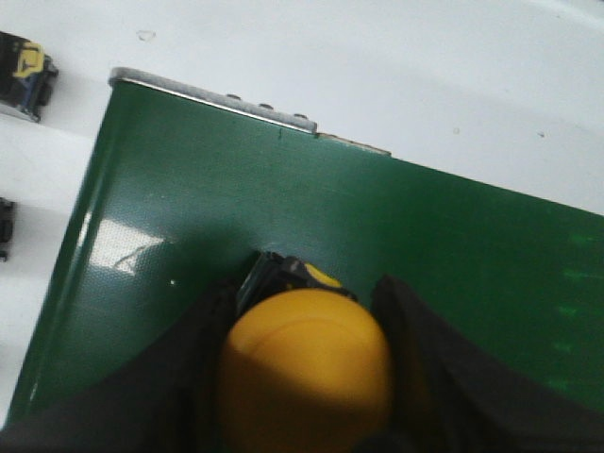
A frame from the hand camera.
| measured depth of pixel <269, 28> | 26.0cm |
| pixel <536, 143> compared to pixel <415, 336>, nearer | pixel <415, 336> |
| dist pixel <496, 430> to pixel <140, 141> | 14.8cm |
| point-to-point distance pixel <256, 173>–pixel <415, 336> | 10.1cm |
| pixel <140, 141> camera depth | 17.1cm |
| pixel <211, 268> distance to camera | 17.0cm |
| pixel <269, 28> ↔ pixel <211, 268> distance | 15.2cm |
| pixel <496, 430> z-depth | 6.2cm |
